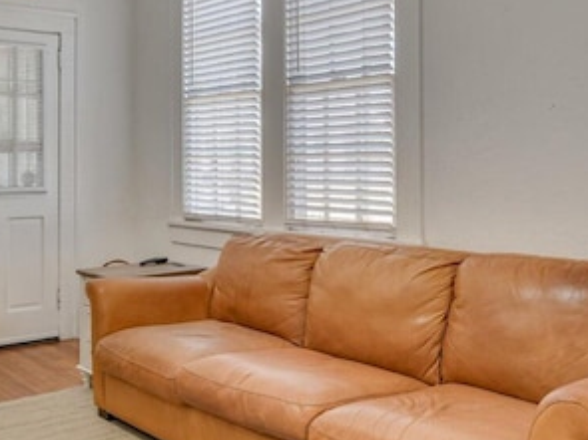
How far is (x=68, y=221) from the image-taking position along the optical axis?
4.89m

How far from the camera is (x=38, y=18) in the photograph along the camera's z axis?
4.60 m

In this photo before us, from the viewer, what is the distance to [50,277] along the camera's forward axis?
483 cm

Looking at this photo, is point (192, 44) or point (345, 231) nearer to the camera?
point (345, 231)

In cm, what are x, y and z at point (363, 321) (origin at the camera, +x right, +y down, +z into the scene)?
(26, 40, 303)

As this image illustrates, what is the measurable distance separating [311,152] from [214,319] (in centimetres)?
104

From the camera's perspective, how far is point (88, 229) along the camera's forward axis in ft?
16.4

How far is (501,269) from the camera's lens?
2.80 m

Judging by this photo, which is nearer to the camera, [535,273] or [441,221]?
[535,273]

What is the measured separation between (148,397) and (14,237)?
202 centimetres

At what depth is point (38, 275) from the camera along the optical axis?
477 cm

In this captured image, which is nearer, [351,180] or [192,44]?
[351,180]

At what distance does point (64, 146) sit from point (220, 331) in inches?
84.5

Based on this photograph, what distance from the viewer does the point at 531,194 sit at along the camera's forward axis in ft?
10.3

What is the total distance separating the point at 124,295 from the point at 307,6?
5.98 feet

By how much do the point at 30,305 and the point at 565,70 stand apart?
3.50 m

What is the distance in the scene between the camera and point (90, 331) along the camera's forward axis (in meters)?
3.57

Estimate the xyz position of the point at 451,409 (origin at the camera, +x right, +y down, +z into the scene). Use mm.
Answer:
(474, 583, 2453)

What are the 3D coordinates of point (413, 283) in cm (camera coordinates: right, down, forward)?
(45, 24, 297)

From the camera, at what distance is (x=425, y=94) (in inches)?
135

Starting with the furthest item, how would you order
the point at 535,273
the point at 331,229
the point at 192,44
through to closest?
the point at 192,44 > the point at 331,229 > the point at 535,273

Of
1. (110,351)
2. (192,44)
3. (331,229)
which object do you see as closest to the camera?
(110,351)

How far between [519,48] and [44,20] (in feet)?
10.0
